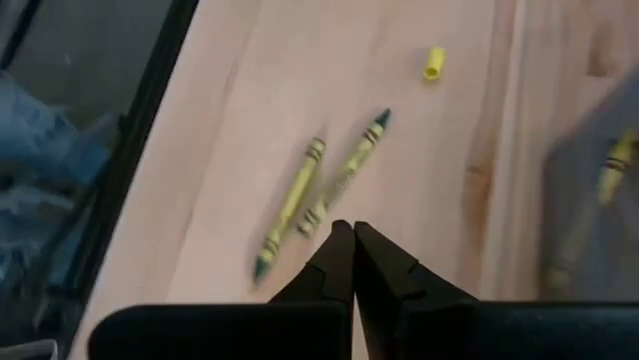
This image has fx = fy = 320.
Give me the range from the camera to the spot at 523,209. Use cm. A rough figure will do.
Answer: 18cm.
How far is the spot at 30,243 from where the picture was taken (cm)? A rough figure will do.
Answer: 19cm.
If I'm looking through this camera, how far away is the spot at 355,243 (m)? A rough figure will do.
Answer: 0.09m.
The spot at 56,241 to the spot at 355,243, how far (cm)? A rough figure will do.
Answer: 21cm.
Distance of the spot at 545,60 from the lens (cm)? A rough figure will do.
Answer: 20cm.
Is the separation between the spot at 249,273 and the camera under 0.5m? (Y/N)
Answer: Y.
